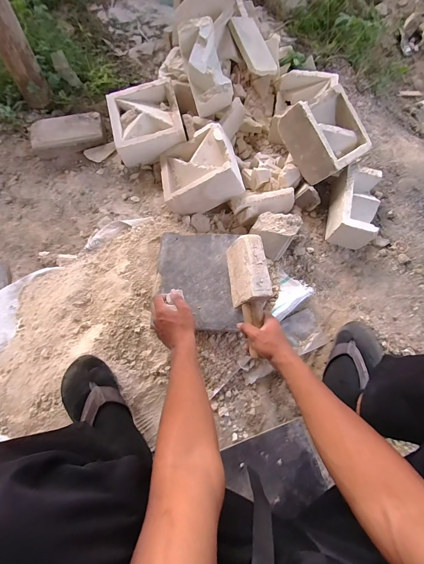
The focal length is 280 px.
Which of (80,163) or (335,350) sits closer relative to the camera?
(335,350)

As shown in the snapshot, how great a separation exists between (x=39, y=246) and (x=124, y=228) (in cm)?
24.5

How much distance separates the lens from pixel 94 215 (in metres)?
0.805

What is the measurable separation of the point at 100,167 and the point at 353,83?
92.3 centimetres

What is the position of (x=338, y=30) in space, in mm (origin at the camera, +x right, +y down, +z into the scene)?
(484, -961, 1070)

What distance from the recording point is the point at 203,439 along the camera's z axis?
0.333 m

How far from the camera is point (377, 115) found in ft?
3.198

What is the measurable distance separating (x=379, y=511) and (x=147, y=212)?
77.1 cm

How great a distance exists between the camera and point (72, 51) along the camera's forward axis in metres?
0.941

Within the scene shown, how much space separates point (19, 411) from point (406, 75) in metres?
1.997

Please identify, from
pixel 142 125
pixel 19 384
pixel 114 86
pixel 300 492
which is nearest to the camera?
pixel 300 492

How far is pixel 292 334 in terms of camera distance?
2.294 feet

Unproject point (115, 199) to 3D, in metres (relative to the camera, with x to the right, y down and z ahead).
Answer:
(-0.284, -0.245, 0.828)

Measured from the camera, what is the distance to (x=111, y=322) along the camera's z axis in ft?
2.079

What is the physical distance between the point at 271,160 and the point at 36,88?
0.745 meters

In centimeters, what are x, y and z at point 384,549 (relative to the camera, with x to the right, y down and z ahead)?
(17.6, 27.3, 28.6)

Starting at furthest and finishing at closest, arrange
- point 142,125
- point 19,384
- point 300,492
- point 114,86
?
1. point 114,86
2. point 142,125
3. point 19,384
4. point 300,492

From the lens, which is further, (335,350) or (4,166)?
(4,166)

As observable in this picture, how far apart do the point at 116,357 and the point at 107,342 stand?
0.040m

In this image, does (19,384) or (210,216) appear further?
(210,216)

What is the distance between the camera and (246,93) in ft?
3.121

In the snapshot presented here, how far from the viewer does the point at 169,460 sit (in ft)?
0.970

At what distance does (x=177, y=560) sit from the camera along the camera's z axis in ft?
0.714
